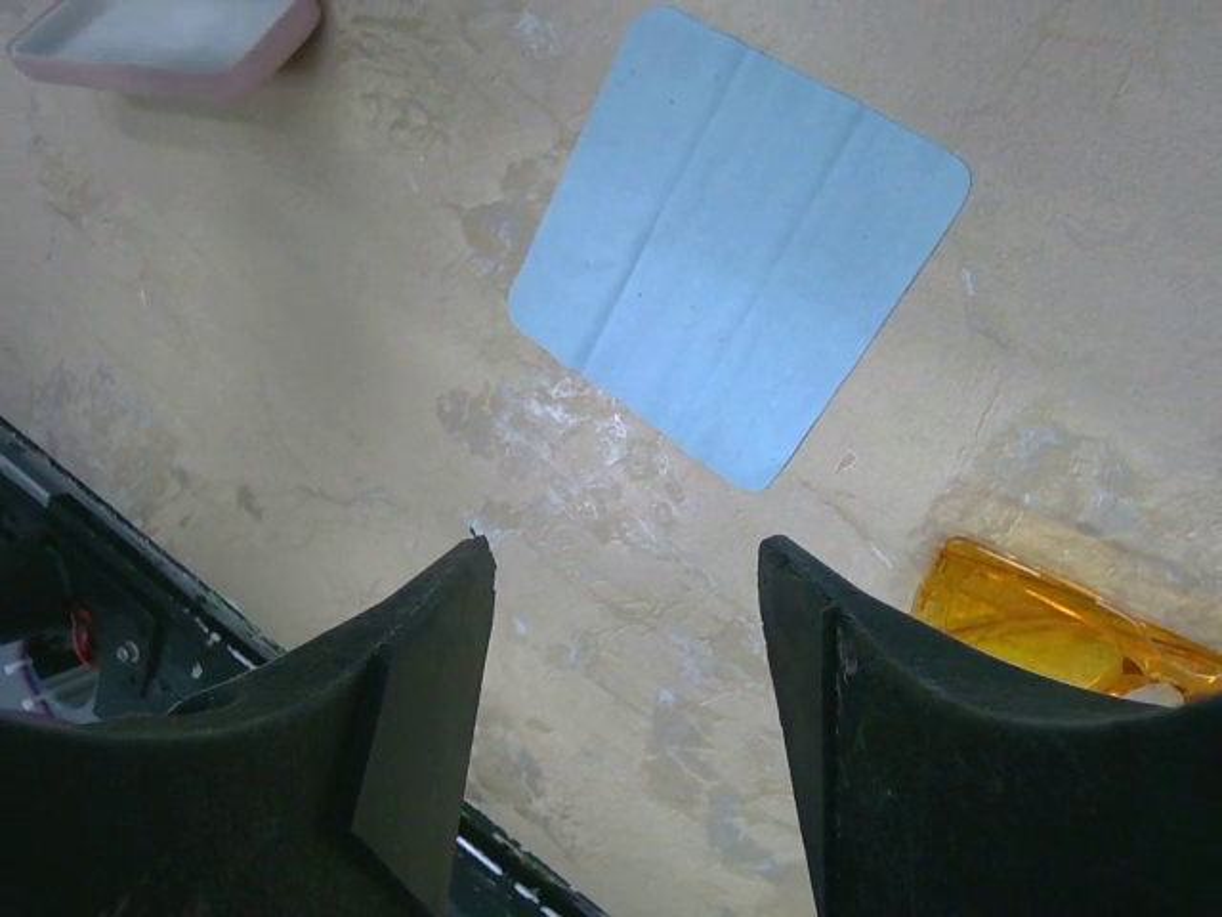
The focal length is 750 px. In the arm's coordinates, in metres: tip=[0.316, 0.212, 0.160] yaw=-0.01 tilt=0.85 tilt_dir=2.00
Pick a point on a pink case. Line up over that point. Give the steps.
Pink case: pixel (184, 48)
Spot straight below the gripper: (793, 457)
Offset right in the picture ≈ -0.313 m
Offset up in the picture ≈ 0.194 m
Picture right, in the arm's axes = (cos(yaw), sin(yaw)) = (cos(-0.01), sin(-0.01)) = (1.000, -0.010)
Picture up, in the arm's axes = (-sin(yaw), cos(yaw)) = (0.010, 1.000)
Move = offset right · picture right + offset up · picture up = -0.313 · (1.000, -0.010) + 0.194 · (0.010, 1.000) = (-0.311, 0.197) m
New position = tip + move = (0.316, 0.212) + (-0.311, 0.197) = (0.005, 0.409) m
Length of the move = √((-0.311)² + 0.197²) = 0.368 m
Already lined up (within 0.02 m)? 0.368 ≥ 0.02, so no
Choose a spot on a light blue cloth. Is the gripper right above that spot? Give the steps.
Light blue cloth: pixel (739, 224)
Spot straight below the gripper: (793, 457)
Offset right in the picture ≈ -0.021 m
Offset up in the picture ≈ 0.086 m
Picture right, in the arm's axes = (cos(yaw), sin(yaw)) = (cos(-0.01), sin(-0.01)) = (1.000, -0.010)
Picture up, in the arm's axes = (-sin(yaw), cos(yaw)) = (0.010, 1.000)
Move = offset right · picture right + offset up · picture up = -0.021 · (1.000, -0.010) + 0.086 · (0.010, 1.000) = (-0.020, 0.086) m
New position = tip + move = (0.316, 0.212) + (-0.020, 0.086) = (0.296, 0.298) m
Length of the move = √((-0.020)² + 0.086²) = 0.088 m
Lined up (within 0.02 m)? 0.088 ≥ 0.02, so no
